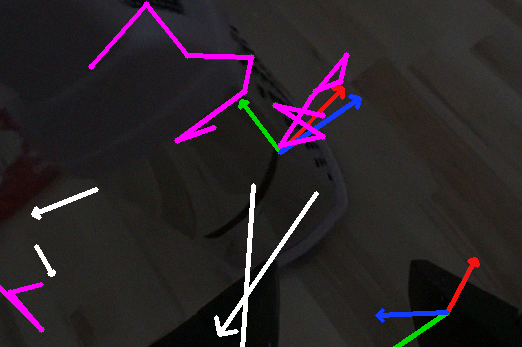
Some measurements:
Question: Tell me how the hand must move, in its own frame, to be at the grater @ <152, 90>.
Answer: 62 mm to the left, 44 mm up and 42 mm forward

